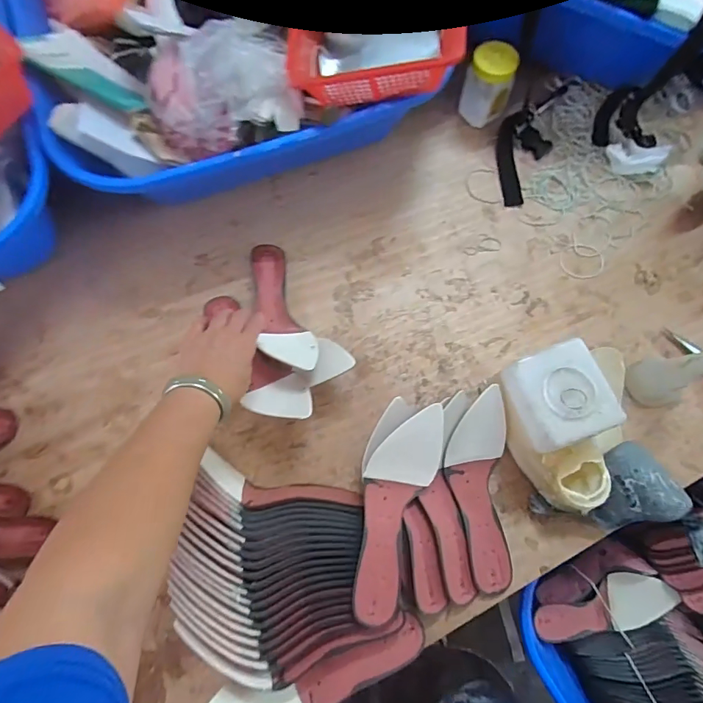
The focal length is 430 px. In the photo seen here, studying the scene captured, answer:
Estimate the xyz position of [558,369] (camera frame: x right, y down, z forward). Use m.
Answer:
(0.250, 0.022, 0.520)

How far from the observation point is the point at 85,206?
0.676 m

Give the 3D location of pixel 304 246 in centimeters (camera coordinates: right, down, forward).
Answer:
(-7.7, -17.4, 71.5)

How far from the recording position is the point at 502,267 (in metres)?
0.704

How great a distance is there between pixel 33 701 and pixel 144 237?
64.3 centimetres

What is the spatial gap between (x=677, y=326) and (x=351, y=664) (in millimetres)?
670

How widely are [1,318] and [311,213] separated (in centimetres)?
50.6

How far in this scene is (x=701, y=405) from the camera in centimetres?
62.7

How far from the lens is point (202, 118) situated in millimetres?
546

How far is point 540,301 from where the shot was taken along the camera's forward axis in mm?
680

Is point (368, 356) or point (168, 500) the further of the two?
point (368, 356)

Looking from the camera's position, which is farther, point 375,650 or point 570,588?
point 570,588

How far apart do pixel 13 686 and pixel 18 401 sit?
55.2 cm

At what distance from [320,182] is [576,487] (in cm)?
60.5

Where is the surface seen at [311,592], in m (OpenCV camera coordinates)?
(-0.047, 0.281, 0.502)

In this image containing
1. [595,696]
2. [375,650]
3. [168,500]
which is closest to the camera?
[168,500]

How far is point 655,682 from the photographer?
68.0 cm

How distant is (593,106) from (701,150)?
0.679ft

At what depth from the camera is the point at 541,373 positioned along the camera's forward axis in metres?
0.517

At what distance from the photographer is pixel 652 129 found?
790 mm

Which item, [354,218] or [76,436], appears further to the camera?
[354,218]

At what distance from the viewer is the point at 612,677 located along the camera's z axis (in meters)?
0.696

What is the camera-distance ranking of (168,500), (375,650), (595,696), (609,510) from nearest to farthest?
(168,500), (375,650), (609,510), (595,696)
